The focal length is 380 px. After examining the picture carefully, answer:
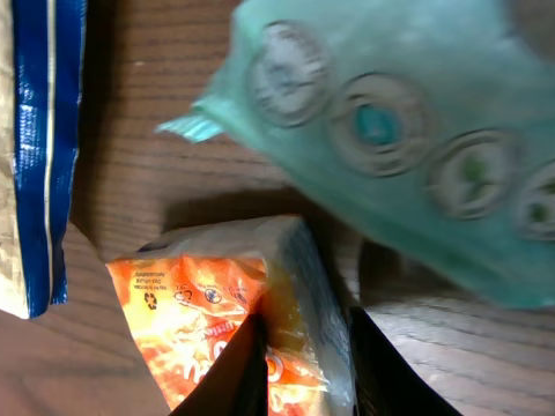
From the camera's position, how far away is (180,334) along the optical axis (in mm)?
99

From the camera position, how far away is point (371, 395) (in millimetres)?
69

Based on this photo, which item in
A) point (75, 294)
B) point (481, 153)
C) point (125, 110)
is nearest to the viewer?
point (481, 153)

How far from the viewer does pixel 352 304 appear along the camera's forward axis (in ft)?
0.337

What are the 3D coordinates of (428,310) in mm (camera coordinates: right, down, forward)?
(39, 26, 94)

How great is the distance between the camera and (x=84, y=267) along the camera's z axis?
0.141 m

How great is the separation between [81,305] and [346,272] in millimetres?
110

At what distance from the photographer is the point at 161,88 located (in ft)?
0.334

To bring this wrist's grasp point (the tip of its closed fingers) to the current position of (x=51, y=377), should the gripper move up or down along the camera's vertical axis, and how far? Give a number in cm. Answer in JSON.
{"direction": "down", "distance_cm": 4.5}

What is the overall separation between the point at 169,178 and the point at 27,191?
1.38 inches

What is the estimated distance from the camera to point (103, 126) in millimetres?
114

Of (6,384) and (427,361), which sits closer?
(427,361)

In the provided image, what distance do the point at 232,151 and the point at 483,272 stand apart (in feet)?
0.216

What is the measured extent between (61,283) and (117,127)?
5.5 cm

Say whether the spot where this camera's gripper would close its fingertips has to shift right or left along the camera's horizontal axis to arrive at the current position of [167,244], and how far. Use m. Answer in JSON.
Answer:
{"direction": "left", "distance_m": 0.035}

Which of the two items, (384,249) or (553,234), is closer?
(553,234)

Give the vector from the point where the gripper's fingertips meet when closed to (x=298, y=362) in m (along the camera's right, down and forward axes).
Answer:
(0.000, 0.000, -0.010)

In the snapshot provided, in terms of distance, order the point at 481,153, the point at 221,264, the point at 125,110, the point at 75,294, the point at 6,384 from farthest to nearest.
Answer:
the point at 6,384
the point at 75,294
the point at 125,110
the point at 221,264
the point at 481,153

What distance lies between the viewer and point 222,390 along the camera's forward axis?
6.3 centimetres

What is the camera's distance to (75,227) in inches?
5.32

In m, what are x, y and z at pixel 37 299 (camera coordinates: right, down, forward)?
(-0.072, 0.028, 0.116)

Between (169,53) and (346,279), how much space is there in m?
0.075

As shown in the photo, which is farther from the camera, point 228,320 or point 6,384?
point 6,384

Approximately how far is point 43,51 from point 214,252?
0.057 metres

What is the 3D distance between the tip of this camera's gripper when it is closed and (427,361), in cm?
3.7

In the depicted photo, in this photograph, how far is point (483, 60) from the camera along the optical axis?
44 millimetres

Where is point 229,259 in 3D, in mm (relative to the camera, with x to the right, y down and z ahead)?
(-11, 12, 85)
